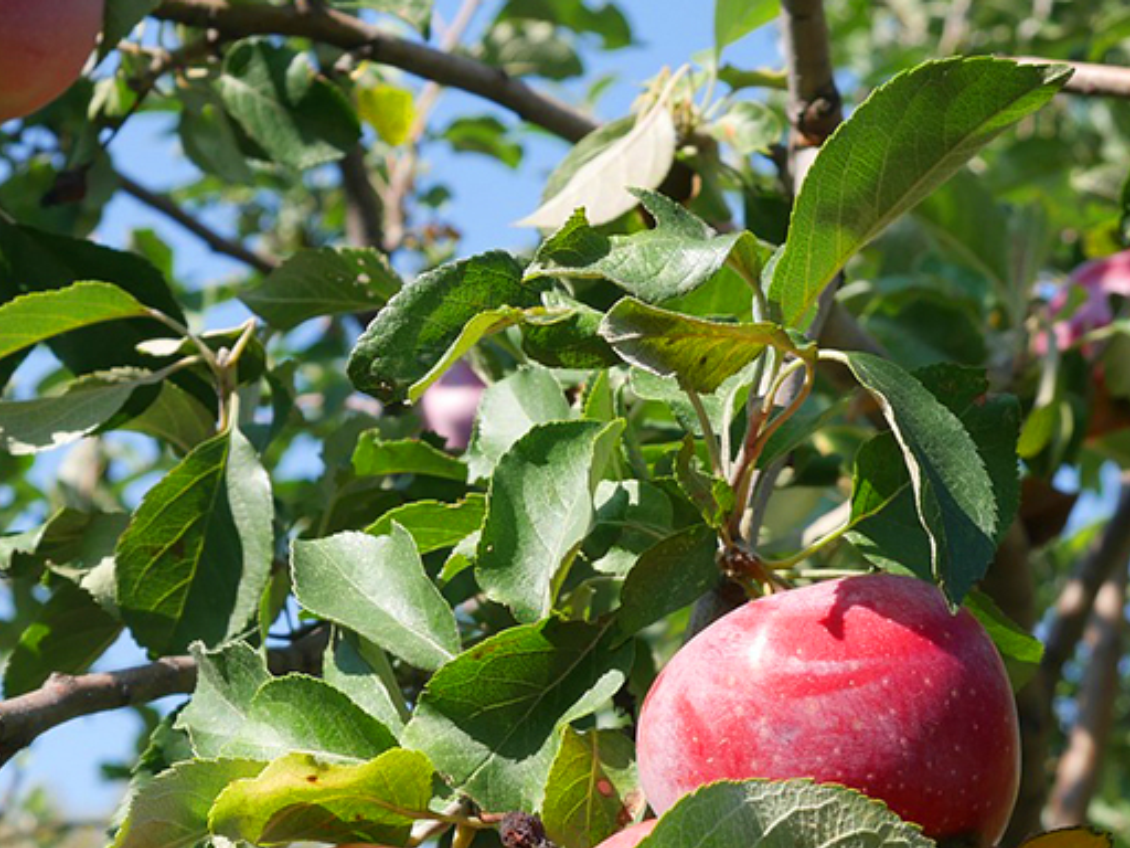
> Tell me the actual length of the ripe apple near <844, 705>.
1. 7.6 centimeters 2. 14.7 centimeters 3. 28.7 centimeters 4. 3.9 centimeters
1
